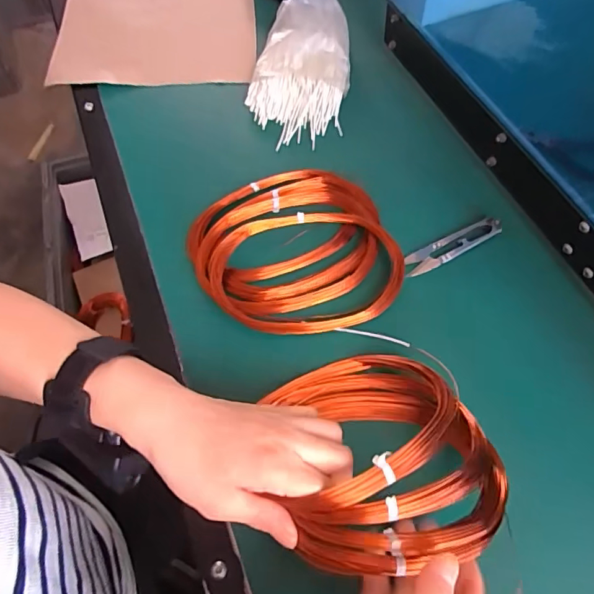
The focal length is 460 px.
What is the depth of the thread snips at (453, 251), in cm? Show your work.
Edge pixels: (406, 275), (501, 227)
Physical span ≈ 9.7 cm
Span in pixels = √((501 − 406)² + (275 − 227)²) = 106 px
Depth = focal length × physical span / span in pixels = 460 × 9.7 / 106 = 42.1 cm
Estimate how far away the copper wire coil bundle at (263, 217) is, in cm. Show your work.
Edge pixels: (186, 248), (401, 250)
Physical span ≈ 19.2 cm
Span in pixels = √((401 − 186)² + (250 − 248)²) = 215 px
Depth = focal length × physical span / span in pixels = 460 × 19.2 / 215 = 41.1 cm
